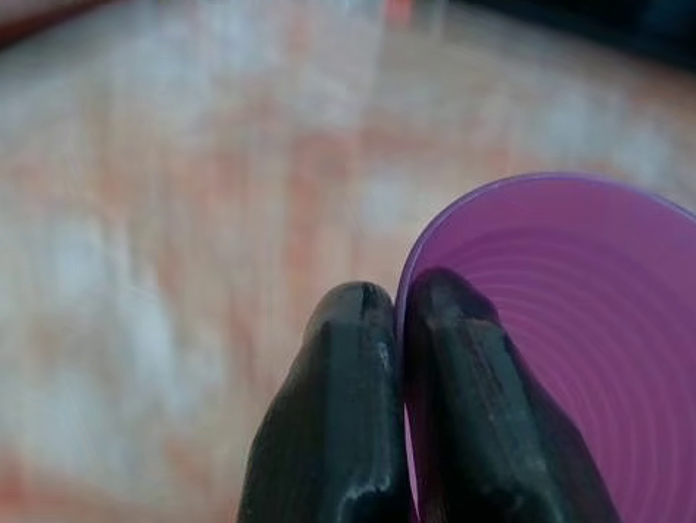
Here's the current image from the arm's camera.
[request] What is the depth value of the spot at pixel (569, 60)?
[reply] 32.0 inches
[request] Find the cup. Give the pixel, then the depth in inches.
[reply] (610, 396), 5.0 inches
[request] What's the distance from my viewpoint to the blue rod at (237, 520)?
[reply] Not in this picture
